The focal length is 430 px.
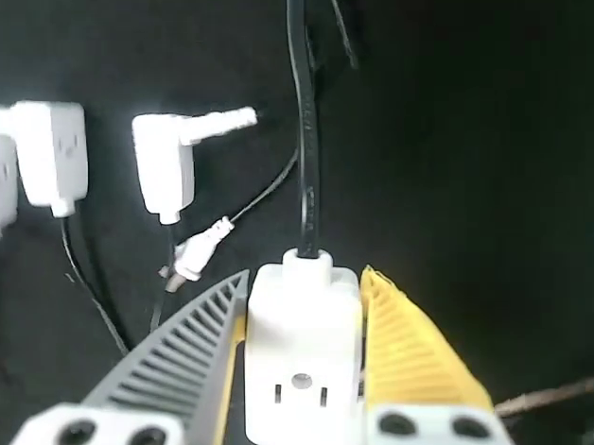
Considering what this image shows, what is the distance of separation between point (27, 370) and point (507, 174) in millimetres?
323

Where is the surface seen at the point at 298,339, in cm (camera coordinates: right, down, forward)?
(0.0, 3.3, 12.3)

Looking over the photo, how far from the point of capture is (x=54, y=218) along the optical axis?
25.6 centimetres

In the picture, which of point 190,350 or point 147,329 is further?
point 147,329

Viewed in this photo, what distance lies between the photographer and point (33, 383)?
0.935 feet

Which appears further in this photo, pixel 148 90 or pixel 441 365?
pixel 148 90

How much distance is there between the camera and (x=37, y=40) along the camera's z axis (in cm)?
23.1

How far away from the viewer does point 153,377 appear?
86 mm

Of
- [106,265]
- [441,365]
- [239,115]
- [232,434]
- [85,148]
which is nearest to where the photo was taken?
[441,365]

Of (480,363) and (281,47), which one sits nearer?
(281,47)

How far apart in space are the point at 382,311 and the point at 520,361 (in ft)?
0.660

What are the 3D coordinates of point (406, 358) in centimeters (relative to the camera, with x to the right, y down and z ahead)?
(2.4, 3.0, 9.7)

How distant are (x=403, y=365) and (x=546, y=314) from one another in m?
0.210

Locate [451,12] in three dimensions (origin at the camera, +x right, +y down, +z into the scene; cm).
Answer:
(8.0, -10.9, 22.5)

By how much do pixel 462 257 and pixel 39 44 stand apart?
26.7 cm

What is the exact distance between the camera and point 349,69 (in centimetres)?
23.2

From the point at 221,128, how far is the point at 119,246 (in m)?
0.101

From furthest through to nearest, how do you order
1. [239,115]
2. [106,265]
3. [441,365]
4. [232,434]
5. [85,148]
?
[232,434], [106,265], [85,148], [239,115], [441,365]

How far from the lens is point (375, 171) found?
24.5cm

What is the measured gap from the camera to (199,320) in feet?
0.352

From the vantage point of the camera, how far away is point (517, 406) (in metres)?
0.277

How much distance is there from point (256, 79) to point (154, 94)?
0.057 m

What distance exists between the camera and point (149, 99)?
23.7 cm
